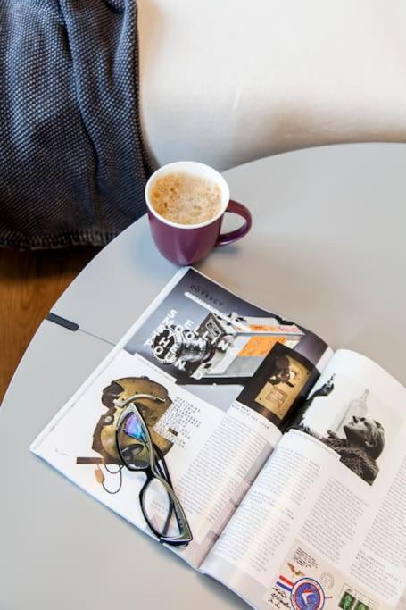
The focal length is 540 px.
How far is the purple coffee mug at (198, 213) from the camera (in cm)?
66.6
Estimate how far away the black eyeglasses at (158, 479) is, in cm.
55.9
